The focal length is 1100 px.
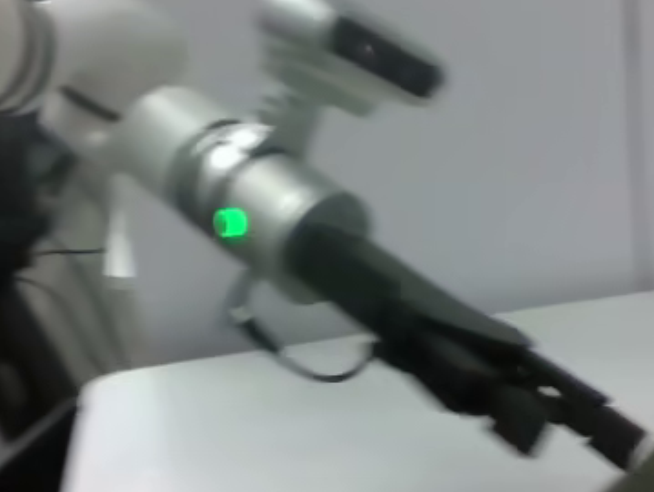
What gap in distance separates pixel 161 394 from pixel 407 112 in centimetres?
26.8

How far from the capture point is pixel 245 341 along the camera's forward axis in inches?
33.54

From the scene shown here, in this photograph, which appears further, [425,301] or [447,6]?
[447,6]

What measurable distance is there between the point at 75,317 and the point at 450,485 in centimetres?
137.3

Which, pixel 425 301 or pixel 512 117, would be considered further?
pixel 512 117

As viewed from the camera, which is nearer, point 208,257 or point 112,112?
point 112,112

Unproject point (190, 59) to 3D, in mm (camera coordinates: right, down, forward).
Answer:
(-96, -131, 775)

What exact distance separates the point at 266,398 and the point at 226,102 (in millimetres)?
213

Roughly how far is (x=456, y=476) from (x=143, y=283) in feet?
1.070

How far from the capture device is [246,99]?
0.788 metres

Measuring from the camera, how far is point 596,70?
80.9 cm

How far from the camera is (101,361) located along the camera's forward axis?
1924mm

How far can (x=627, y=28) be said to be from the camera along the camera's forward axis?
2.630 ft

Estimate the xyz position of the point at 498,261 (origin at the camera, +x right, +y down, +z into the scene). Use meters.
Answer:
(0.131, 0.012, 0.847)

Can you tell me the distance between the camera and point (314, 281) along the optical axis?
19.67 inches

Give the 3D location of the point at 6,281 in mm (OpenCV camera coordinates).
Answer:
(-472, 52, 1614)

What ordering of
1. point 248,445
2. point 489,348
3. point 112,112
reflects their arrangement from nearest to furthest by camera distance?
1. point 489,348
2. point 112,112
3. point 248,445

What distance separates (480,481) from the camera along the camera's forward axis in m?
0.600

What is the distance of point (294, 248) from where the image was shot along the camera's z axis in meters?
0.498

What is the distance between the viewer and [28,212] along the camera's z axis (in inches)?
59.48

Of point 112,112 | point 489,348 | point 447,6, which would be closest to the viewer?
point 489,348

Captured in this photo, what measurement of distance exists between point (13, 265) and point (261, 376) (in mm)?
903

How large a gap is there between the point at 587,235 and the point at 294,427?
0.970 feet
